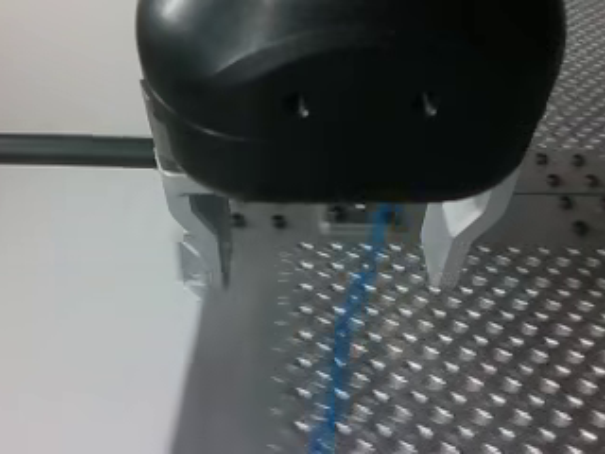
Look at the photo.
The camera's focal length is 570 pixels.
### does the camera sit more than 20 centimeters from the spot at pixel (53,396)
yes

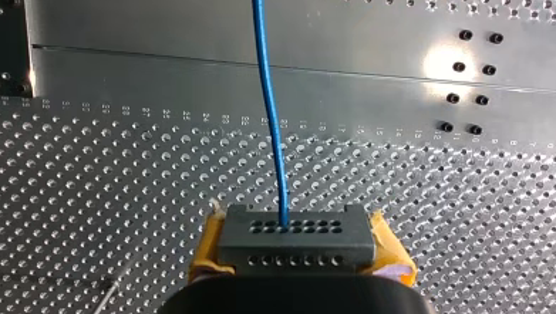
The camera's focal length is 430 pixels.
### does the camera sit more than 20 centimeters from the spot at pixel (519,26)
yes

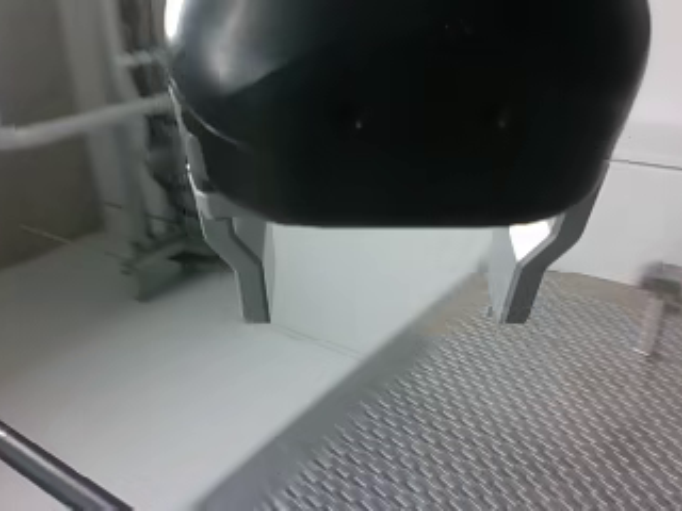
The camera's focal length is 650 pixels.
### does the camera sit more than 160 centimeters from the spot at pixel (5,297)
yes

